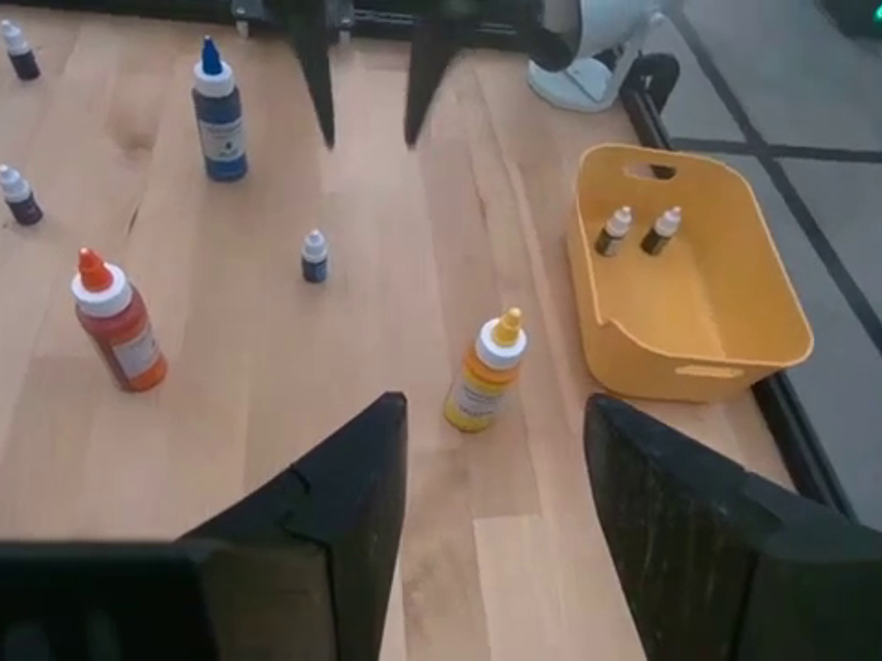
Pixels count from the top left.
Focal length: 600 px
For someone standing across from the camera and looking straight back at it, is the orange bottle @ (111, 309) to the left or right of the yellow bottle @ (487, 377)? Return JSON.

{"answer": "right"}

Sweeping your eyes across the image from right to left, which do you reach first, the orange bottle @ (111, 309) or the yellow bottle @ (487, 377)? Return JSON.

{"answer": "the yellow bottle"}

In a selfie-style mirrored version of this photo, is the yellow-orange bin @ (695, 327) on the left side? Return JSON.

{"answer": "yes"}

